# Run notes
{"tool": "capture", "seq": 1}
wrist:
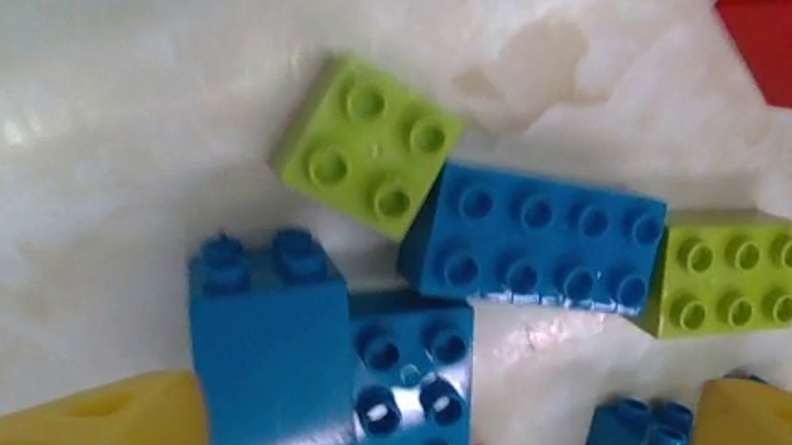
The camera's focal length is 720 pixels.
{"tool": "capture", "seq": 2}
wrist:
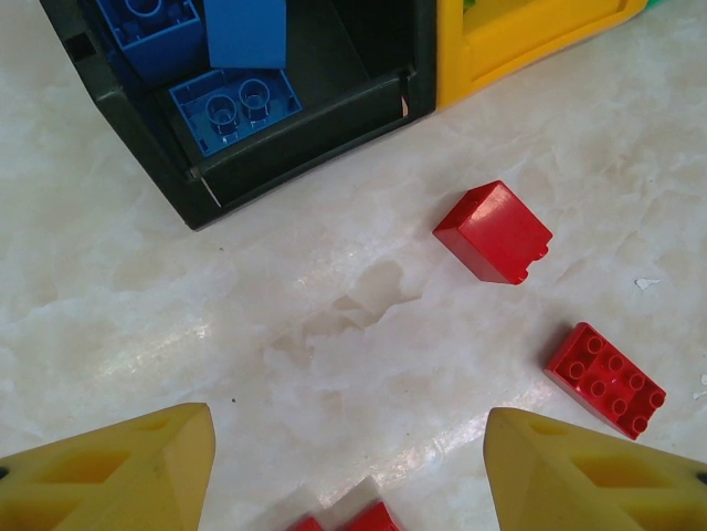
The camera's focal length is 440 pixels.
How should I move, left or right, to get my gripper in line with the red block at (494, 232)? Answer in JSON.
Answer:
{"estimate": "right"}
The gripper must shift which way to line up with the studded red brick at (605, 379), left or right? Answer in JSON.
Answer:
{"estimate": "right"}
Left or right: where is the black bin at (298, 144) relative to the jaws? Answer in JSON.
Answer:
{"estimate": "left"}
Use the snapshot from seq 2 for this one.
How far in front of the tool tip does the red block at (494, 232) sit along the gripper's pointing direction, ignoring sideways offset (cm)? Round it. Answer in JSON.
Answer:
{"estimate_cm": 12}
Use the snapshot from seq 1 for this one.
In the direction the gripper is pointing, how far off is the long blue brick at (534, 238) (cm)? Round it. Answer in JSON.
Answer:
{"estimate_cm": 8}
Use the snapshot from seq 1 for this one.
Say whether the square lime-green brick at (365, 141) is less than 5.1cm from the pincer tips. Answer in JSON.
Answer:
{"estimate": false}
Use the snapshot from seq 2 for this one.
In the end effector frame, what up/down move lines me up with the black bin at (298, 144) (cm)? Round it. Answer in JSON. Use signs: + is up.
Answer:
{"up_cm": 4}
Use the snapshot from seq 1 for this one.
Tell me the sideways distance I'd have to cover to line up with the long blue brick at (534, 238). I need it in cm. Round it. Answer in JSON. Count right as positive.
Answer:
{"right_cm": 2}
